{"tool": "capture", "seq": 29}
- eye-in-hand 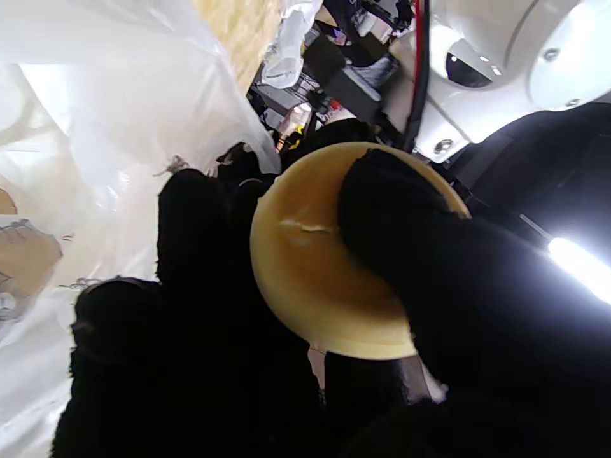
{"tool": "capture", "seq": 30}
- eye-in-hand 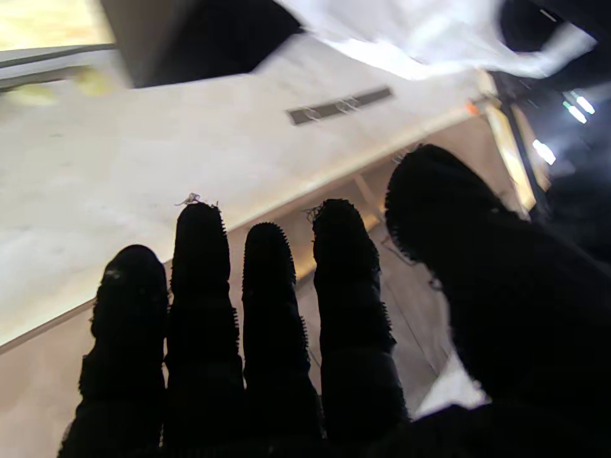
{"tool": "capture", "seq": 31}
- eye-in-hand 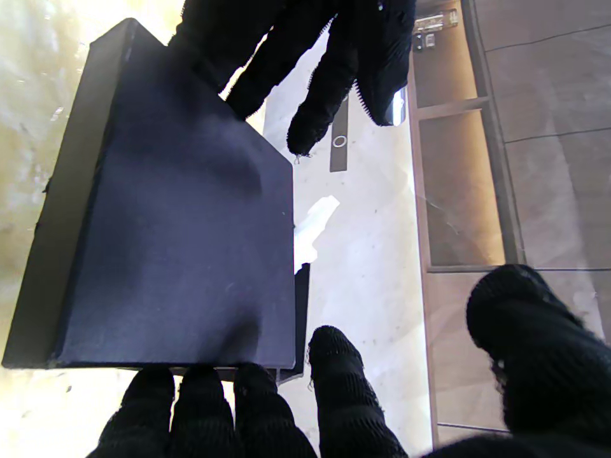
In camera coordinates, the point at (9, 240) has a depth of 7.9 inches.
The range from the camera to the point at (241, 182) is 6.6 inches.
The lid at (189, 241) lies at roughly 5.1 inches from the camera.
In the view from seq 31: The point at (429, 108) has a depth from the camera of 27.9 inches.
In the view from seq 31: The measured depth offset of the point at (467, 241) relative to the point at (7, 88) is 15.8 inches.
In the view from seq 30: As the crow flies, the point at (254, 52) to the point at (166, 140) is 9.2 inches.
